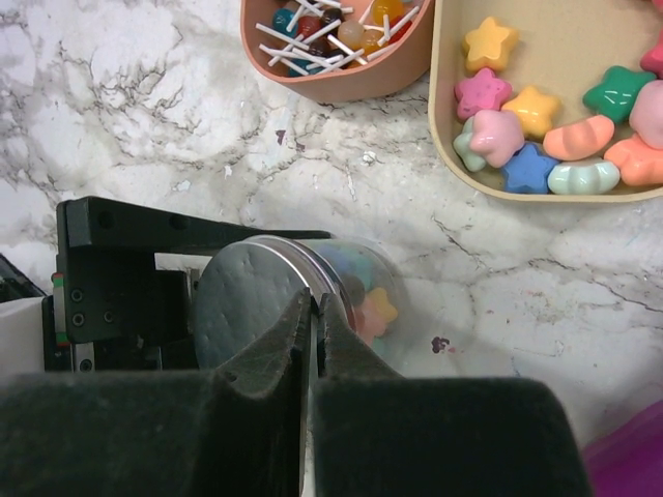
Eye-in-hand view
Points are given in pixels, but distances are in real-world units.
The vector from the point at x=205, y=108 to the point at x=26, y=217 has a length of 0.249 m.
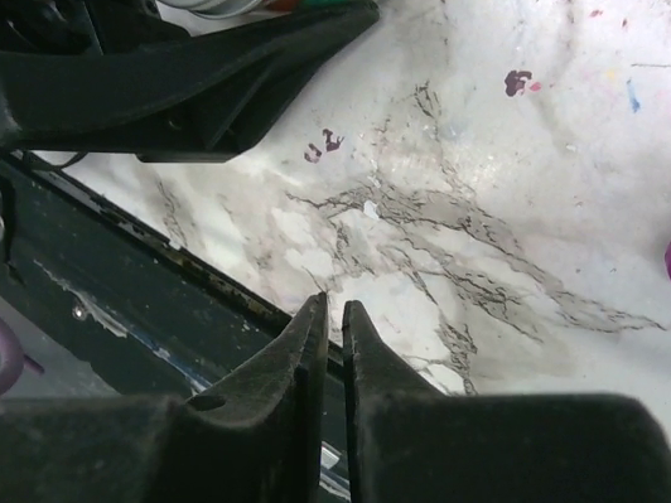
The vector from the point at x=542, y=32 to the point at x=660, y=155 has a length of 0.054 m.
